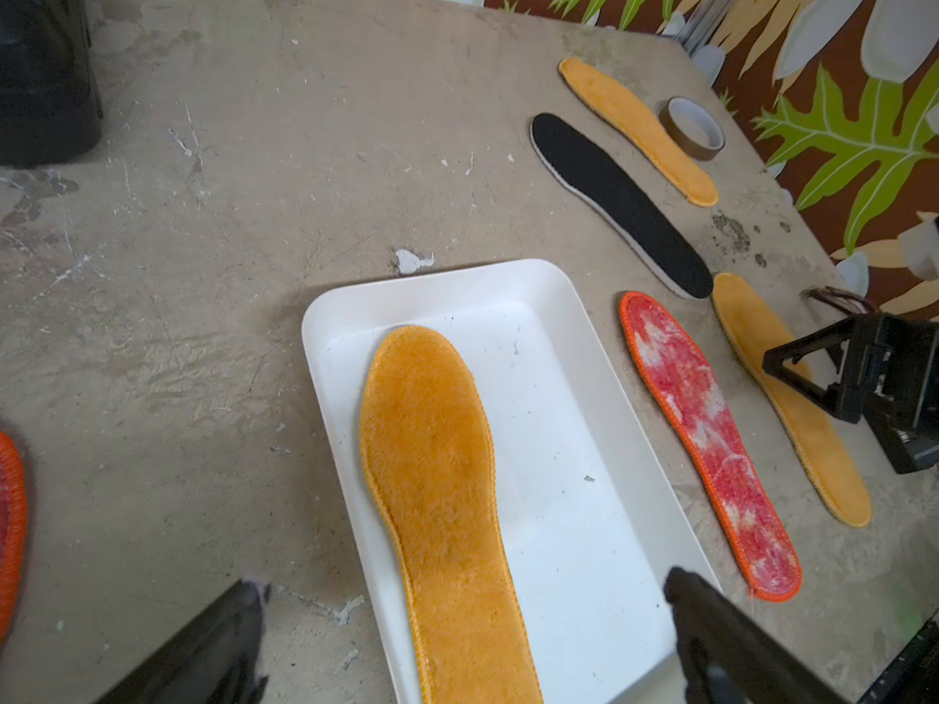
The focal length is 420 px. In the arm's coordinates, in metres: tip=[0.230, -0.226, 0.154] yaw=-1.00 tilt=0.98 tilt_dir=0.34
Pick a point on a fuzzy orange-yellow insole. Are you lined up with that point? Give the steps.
Fuzzy orange-yellow insole: at (427, 455)
Spot straight below the gripper: (385, 597)
Offset right in the image: about 0.016 m
Offset up in the image: about 0.069 m
Image right, in the arm's axes = (cos(yaw), sin(yaw)) = (cos(-1.00), sin(-1.00)) = (0.540, -0.841)
Image up, in the arm's axes = (-sin(yaw), cos(yaw)) = (0.841, 0.540)
Move = offset right * image right + offset up * image up = 0.016 * (0.540, -0.841) + 0.069 * (0.841, 0.540) = (0.067, 0.024) m
Goal = tip + move = (0.230, -0.226) + (0.067, 0.024) = (0.297, -0.202) m
Length of the move = sqrt(0.067^2 + 0.024^2) = 0.071 m
Lined up (within 0.02 m)? 0.071 >= 0.02, so no
